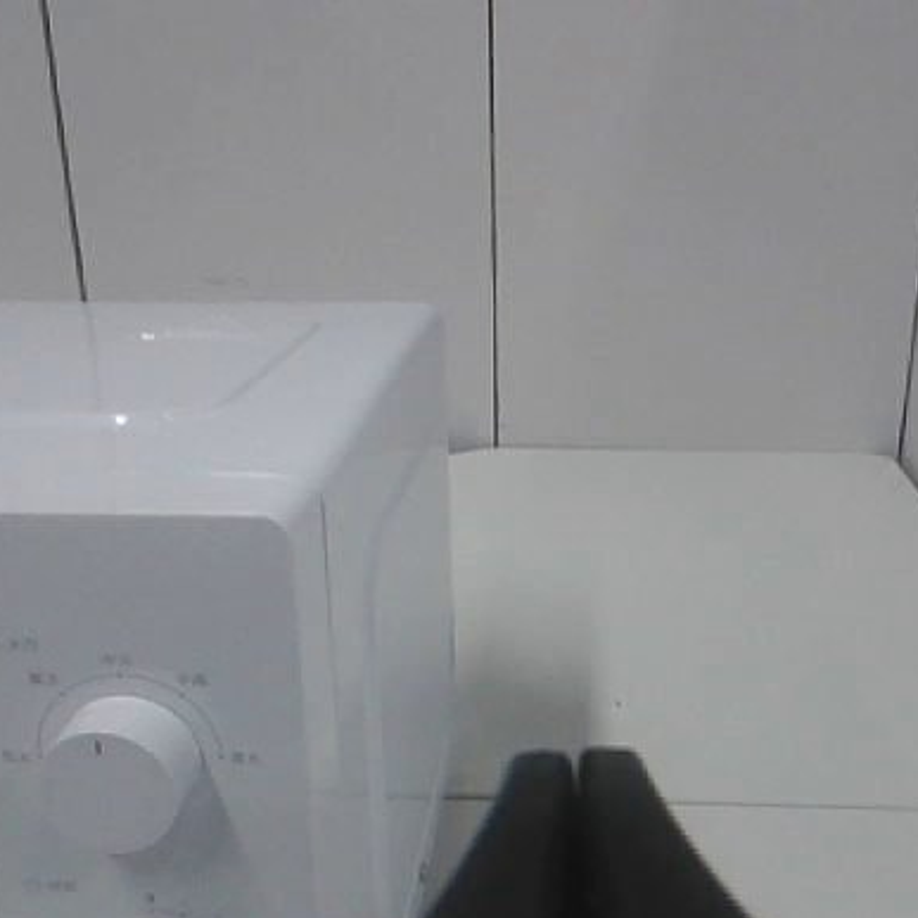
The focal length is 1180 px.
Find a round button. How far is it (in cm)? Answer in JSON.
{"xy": [122, 765], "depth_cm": 29.2}
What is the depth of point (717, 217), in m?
0.908
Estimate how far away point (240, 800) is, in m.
0.314
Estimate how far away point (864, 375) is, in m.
0.960
